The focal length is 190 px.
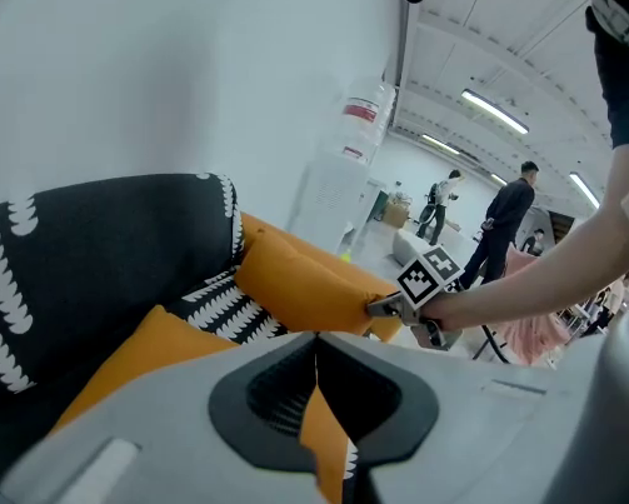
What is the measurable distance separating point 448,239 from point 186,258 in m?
4.41

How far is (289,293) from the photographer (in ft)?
1.40

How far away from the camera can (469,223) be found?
4.56 meters

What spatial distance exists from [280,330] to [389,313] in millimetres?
254

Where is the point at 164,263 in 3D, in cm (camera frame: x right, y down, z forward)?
(-32.5, 2.8, 34.7)

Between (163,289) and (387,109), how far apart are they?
125.8 centimetres

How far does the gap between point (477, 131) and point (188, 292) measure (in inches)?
207.69

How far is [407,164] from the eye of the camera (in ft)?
16.06

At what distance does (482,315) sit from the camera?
8.18 inches

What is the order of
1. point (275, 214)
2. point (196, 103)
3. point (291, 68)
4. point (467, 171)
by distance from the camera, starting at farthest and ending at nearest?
point (467, 171) → point (275, 214) → point (291, 68) → point (196, 103)

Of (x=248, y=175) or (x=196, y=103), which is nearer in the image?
(x=196, y=103)

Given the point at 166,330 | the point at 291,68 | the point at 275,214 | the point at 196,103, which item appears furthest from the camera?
the point at 275,214

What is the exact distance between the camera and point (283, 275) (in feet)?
1.42

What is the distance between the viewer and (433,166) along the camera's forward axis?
4645mm

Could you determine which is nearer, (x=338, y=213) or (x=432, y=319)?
(x=432, y=319)

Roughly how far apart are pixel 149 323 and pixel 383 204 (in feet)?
12.59

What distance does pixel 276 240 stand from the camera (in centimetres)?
46.9

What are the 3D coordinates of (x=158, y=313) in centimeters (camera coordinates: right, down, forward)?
(-29.1, 11.8, 28.7)

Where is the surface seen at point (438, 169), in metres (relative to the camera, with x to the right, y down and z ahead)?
(3.630, -2.390, 4.622)

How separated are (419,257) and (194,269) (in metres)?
0.49

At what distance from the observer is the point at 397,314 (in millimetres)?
323

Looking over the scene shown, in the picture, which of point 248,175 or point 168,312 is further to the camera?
point 248,175

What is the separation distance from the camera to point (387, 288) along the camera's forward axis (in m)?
0.50
